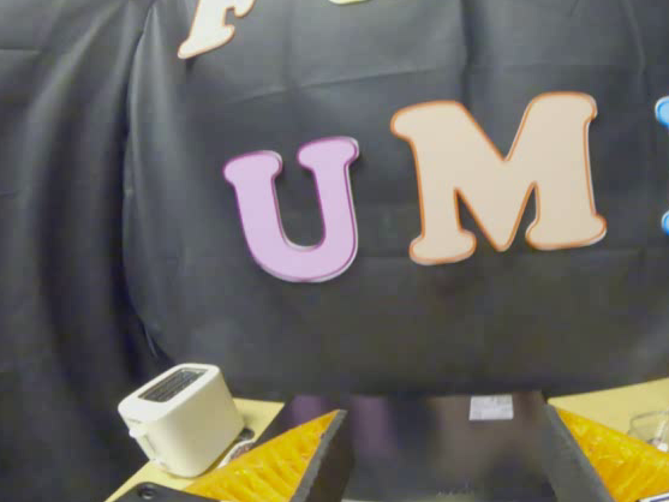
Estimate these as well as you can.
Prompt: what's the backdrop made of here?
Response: It's dark fabric hung up behind the scene.

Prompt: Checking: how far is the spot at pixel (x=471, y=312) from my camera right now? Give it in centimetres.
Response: 69.2 cm

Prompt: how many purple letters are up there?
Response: There is one purple letter.

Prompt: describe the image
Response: Gripper view with orange fingers at the bottom, a white toaster at lower left, and big colorful letters on a dark cloth backdrop.

